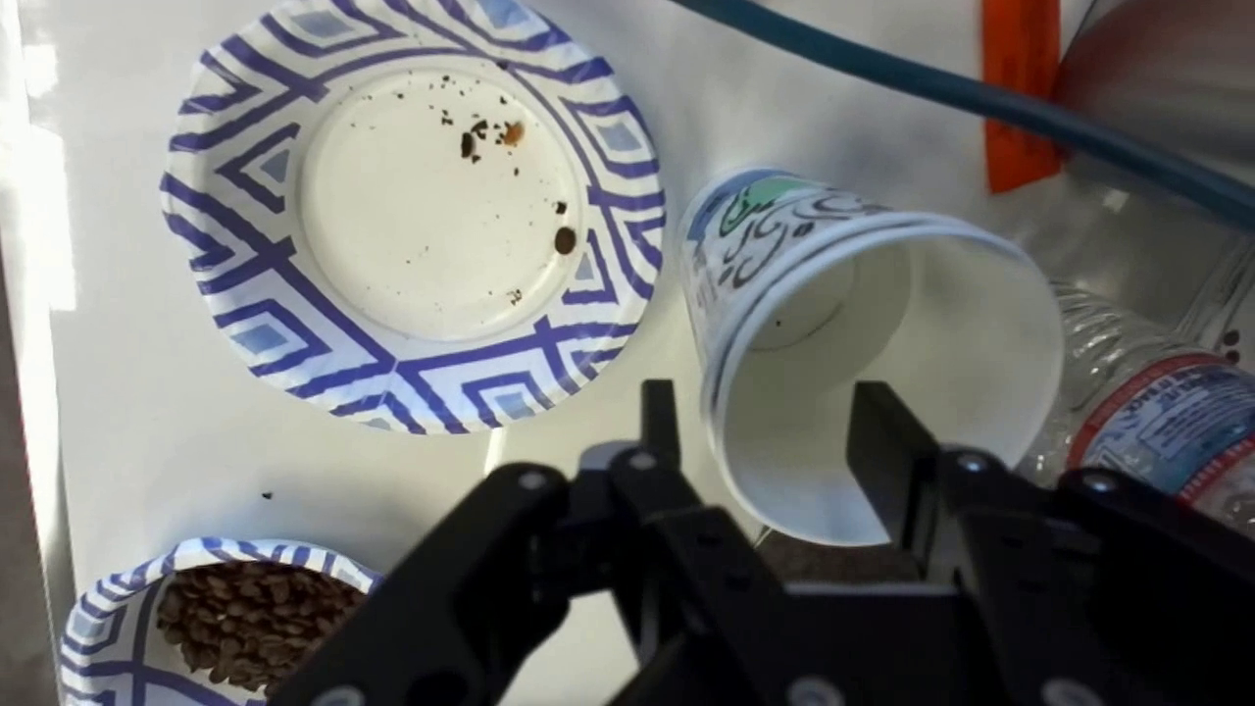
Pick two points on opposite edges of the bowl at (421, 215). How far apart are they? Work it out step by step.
Physical span: about 15.0 cm
Opposite edges: (165, 217), (665, 217)
Span in pixels = 665 - 165 = 500 px
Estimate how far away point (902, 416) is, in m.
0.146
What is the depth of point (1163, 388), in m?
0.204
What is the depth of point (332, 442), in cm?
30.0
